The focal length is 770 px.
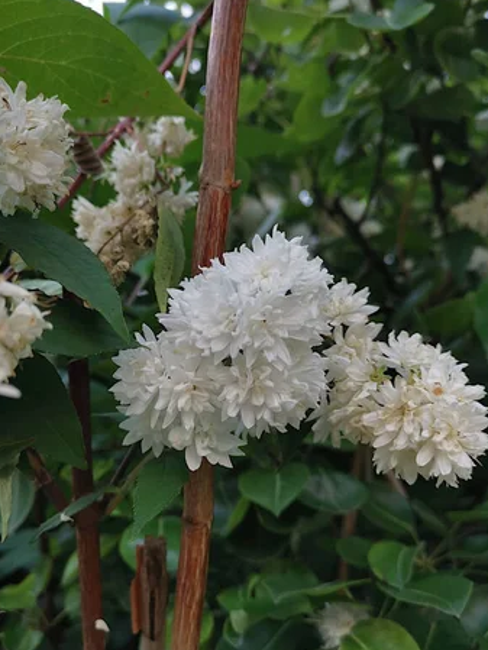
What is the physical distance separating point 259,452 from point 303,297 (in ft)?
0.85

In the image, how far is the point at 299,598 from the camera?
21.1 inches

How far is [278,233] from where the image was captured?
0.36m

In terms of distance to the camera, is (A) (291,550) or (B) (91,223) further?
(A) (291,550)

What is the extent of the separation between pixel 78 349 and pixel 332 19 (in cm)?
56

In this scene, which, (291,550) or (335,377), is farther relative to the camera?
(291,550)

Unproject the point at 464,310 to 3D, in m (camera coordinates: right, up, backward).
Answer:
(0.22, 0.01, -0.78)

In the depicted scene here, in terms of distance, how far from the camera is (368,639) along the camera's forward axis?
0.51 m

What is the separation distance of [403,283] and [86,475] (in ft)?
1.96

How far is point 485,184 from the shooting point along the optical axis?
3.30 ft

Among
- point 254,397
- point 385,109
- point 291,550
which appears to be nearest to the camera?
point 254,397

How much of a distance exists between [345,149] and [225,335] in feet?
1.86

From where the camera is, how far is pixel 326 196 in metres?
1.05

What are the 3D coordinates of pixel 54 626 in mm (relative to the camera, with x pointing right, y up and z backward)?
(-166, -263, -661)

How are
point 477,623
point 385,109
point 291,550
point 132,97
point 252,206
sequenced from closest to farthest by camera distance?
point 132,97
point 477,623
point 291,550
point 385,109
point 252,206

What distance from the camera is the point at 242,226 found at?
3.29 feet

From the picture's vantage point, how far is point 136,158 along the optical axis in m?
0.51

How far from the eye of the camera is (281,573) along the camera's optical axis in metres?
0.58

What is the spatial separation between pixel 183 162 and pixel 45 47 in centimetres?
28

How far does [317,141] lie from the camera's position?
0.87m

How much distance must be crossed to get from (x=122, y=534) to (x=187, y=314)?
0.38m

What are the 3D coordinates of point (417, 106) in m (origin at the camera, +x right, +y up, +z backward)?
(0.18, 0.23, -0.80)

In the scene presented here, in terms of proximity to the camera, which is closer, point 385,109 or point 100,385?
point 100,385
